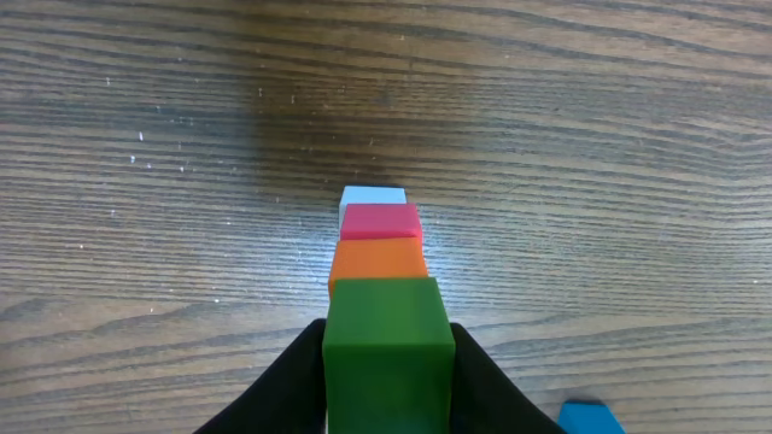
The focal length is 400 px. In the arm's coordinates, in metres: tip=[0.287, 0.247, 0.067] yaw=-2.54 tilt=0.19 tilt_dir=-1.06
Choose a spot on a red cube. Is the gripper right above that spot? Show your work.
Red cube: pixel (382, 220)
Spot straight below the gripper: (385, 342)
Gap right in the picture ≈ -0.001 m
Gap up in the picture ≈ 0.021 m
Picture right, in the arm's axes = (cos(yaw), sin(yaw)) = (cos(-2.54), sin(-2.54)) = (-0.824, -0.566)
Picture up, in the arm's axes = (-sin(yaw), cos(yaw)) = (0.566, -0.824)
Move = gap right · picture right + gap up · picture up = -0.001 · (-0.824, -0.566) + 0.021 · (0.566, -0.824) = (0.013, -0.017) m
Target = tip + move = (0.287, 0.247) + (0.013, -0.017) = (0.300, 0.230) m
Distance to move = √(0.013² + (-0.017)²) = 0.021 m
Lined up (within 0.02 m)? 0.021 ≥ 0.02, so no
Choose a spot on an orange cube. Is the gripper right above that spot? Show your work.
Orange cube: pixel (376, 258)
Spot straight below the gripper: (385, 342)
Gap right in the picture ≈ -0.003 m
Gap up in the picture ≈ 0.018 m
Picture right, in the arm's axes = (cos(yaw), sin(yaw)) = (cos(-2.54), sin(-2.54)) = (-0.824, -0.566)
Picture up, in the arm's axes = (-sin(yaw), cos(yaw)) = (0.566, -0.824)
Move = gap right · picture right + gap up · picture up = -0.003 · (-0.824, -0.566) + 0.018 · (0.566, -0.824) = (0.013, -0.013) m
Target = tip + move = (0.287, 0.247) + (0.013, -0.013) = (0.300, 0.234) m
Distance to move = √(0.013² + (-0.013)²) = 0.018 m
Lined up (within 0.02 m)? 0.018 < 0.02, so yes
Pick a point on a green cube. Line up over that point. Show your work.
Green cube: pixel (389, 338)
Spot straight below the gripper: (385, 342)
Gap right in the picture ≈ 0.000 m
Gap up in the picture ≈ 0.014 m
Picture right, in the arm's axes = (cos(yaw), sin(yaw)) = (cos(-2.54), sin(-2.54)) = (-0.824, -0.566)
Picture up, in the arm's axes = (-sin(yaw), cos(yaw)) = (0.566, -0.824)
Move = gap right · picture right + gap up · picture up = 0.000 · (-0.824, -0.566) + 0.014 · (0.566, -0.824) = (0.008, -0.012) m
Target = tip + move = (0.287, 0.247) + (0.008, -0.012) = (0.295, 0.235) m
Distance to move = √(0.008² + (-0.012)²) = 0.014 m
Lined up before moving (within 0.02 m)? 0.014 < 0.02, so yes
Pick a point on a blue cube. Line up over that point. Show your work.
Blue cube: pixel (591, 417)
Spot straight below the gripper: (385, 342)
Gap right in the picture ≈ 0.112 m
Gap up in the picture ≈ -0.100 m
Picture right, in the arm's axes = (cos(yaw), sin(yaw)) = (cos(-2.54), sin(-2.54)) = (-0.824, -0.566)
Picture up, in the arm's axes = (-sin(yaw), cos(yaw)) = (0.566, -0.824)
Move = gap right · picture right + gap up · picture up = 0.112 · (-0.824, -0.566) + (-0.100) · (0.566, -0.824) = (-0.149, 0.019) m
Target = tip + move = (0.287, 0.247) + (-0.149, 0.019) = (0.138, 0.266) m
Distance to move = √((-0.149)² + 0.019²) = 0.150 m
Lined up before moving (within 0.02 m)? 0.150 ≥ 0.02, so no
